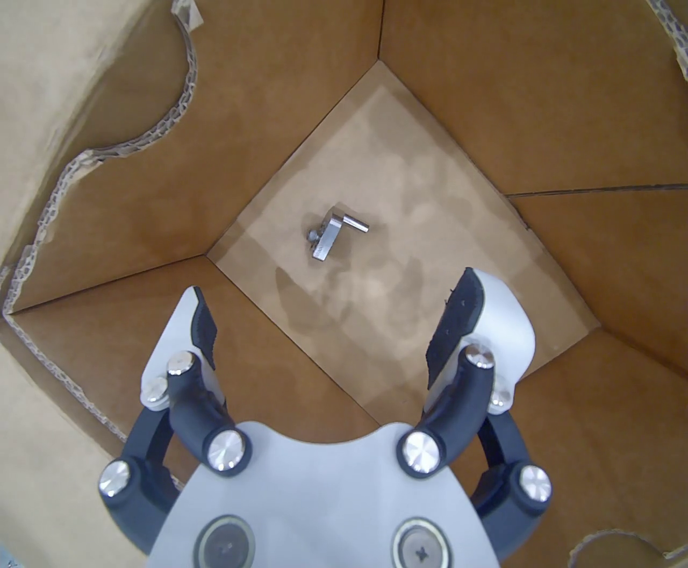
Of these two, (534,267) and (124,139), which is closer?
(124,139)

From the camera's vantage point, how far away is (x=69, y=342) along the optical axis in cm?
10.8

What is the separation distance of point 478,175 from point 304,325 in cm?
19.5

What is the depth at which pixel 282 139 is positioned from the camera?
6.75 inches

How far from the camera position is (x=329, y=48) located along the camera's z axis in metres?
0.127

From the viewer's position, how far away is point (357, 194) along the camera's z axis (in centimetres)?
20.9

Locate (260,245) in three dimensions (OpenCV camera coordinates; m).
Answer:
(-0.069, -0.026, 0.228)

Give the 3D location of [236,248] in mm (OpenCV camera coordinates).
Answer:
(-93, -23, 231)

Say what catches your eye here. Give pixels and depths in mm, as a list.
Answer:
- cardboard box (484, 108): 136 mm

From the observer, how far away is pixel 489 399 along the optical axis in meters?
0.066

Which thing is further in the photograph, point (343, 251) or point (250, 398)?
point (343, 251)

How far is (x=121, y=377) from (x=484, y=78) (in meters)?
0.227

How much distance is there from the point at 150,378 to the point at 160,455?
23 millimetres

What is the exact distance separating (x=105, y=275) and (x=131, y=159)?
8.0cm

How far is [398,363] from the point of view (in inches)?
9.44

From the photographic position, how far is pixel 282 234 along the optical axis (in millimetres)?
224

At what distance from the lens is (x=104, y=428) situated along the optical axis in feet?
0.333
